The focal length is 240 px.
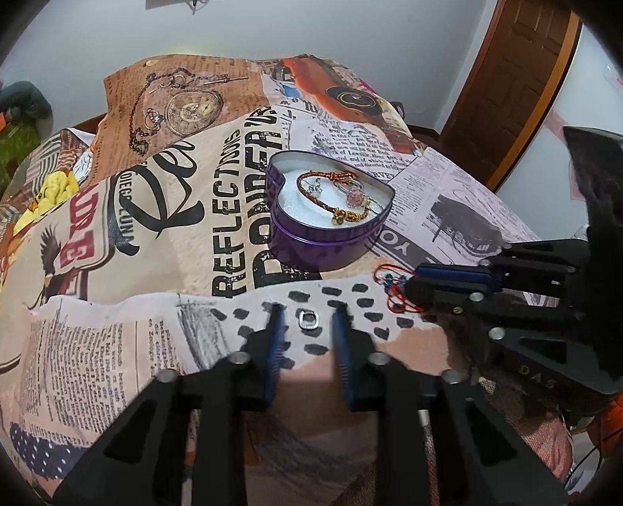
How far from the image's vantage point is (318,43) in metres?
1.017

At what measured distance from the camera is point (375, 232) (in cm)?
16.8

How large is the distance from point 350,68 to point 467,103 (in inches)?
42.21

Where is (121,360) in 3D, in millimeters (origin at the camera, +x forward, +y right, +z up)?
(92, -103, -59)

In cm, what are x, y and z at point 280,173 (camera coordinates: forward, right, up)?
(15.9, -2.1, 5.5)

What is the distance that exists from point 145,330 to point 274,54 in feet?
4.848

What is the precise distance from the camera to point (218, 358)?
4.15 inches

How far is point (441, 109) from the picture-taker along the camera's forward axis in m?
1.691

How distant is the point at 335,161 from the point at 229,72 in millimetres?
499

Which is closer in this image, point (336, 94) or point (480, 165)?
point (336, 94)

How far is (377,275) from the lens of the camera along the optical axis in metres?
0.158

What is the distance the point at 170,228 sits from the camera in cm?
16.5

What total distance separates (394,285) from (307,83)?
0.659 m

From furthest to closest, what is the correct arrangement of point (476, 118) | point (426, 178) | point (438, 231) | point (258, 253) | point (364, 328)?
point (476, 118)
point (426, 178)
point (438, 231)
point (258, 253)
point (364, 328)

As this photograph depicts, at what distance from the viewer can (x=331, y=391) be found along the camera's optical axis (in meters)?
0.099

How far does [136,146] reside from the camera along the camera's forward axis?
350mm

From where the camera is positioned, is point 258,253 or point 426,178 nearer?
point 258,253
